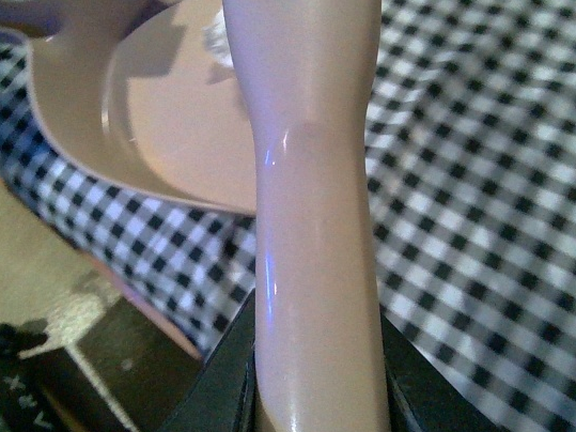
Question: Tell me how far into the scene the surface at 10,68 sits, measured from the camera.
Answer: 306 mm

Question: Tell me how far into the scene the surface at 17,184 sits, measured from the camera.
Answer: 284 mm

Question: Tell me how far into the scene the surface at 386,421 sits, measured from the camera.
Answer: 72 mm

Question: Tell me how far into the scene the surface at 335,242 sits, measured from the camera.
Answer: 77 mm

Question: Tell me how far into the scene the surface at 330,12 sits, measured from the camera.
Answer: 90 mm

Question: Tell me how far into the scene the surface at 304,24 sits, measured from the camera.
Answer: 89 mm

